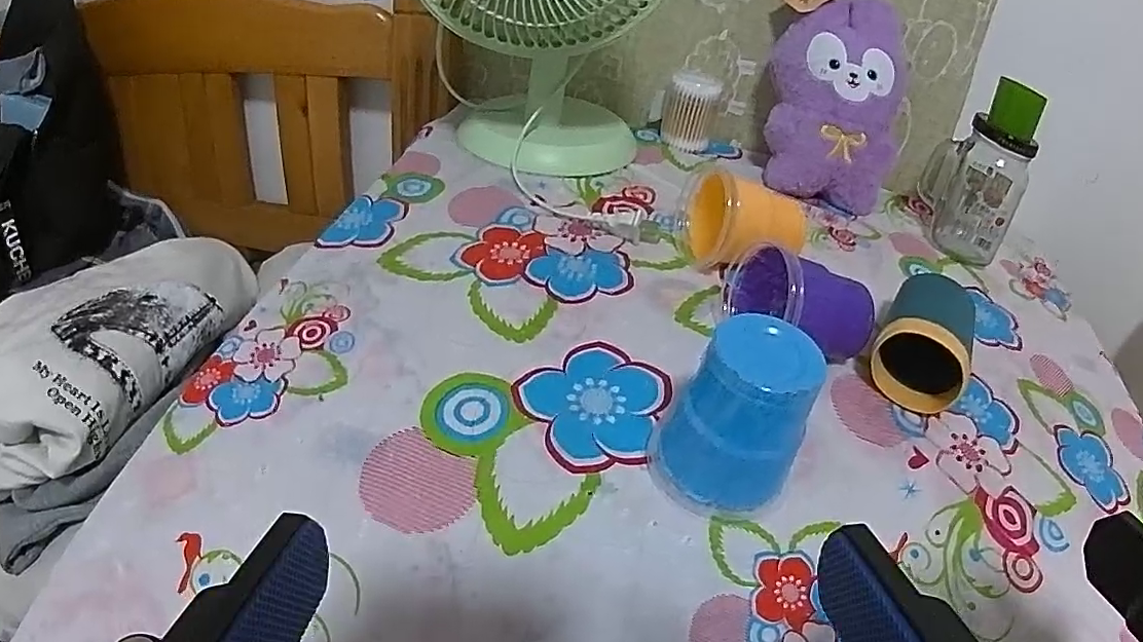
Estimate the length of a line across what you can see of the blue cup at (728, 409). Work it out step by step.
Physical span: about 6.0 cm
Endpoints: (684, 385), (799, 449)
Apparent span = sqrt((799 - 684)^2 + (449 - 385)^2) = 132 px
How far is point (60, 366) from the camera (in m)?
0.373
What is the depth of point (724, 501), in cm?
28.3
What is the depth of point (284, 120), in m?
0.701
